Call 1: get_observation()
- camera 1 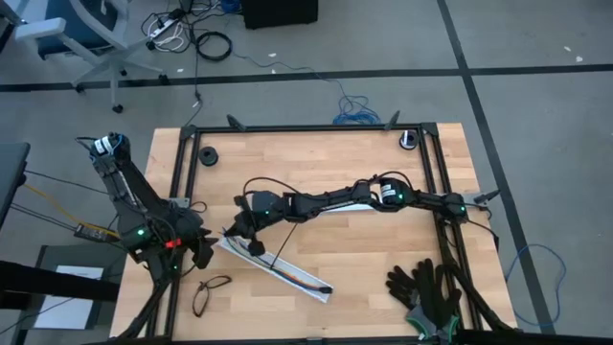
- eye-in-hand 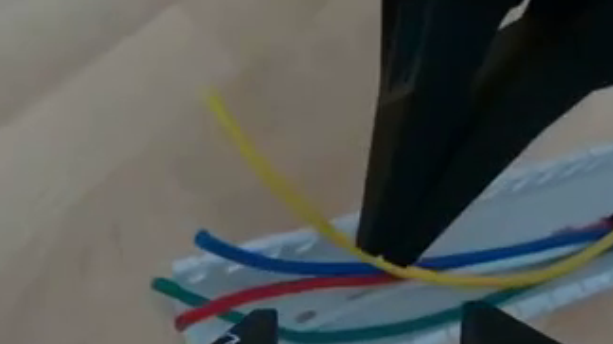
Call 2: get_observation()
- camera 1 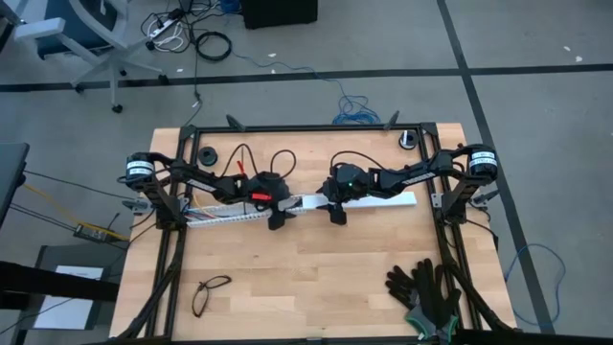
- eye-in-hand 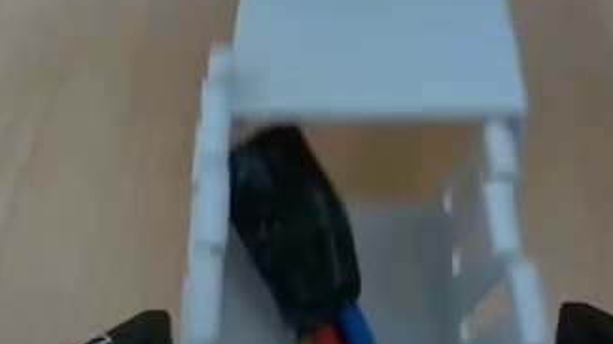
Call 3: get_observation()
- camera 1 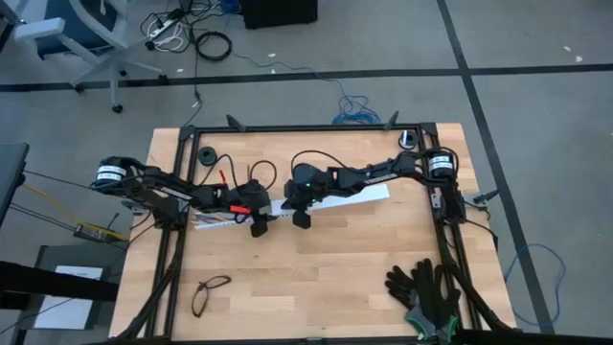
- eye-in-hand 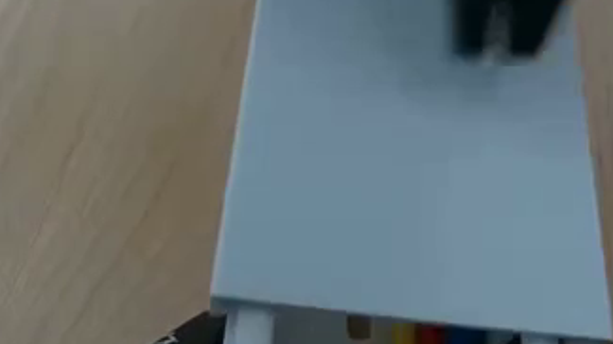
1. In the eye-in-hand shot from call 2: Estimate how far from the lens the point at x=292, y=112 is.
10 cm
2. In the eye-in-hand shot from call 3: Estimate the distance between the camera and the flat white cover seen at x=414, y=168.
8 cm
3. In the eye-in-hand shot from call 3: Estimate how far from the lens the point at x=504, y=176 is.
8 cm
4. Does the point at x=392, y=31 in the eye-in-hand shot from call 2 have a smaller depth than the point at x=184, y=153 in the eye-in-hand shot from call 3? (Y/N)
Y
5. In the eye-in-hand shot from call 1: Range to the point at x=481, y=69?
12 cm
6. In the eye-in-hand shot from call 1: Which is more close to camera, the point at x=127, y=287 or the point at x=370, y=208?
the point at x=370, y=208
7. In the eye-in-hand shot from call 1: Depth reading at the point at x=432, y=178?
13 cm
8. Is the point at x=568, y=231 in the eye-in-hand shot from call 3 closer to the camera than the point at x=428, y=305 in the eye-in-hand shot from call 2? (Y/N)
Y
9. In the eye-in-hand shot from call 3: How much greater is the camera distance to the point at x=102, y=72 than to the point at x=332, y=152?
7 cm
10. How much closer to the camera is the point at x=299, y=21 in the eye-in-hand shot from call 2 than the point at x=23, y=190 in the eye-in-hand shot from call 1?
12 cm
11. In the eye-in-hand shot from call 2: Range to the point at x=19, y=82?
16 cm
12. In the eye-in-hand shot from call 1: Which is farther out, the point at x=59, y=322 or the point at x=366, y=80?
the point at x=366, y=80
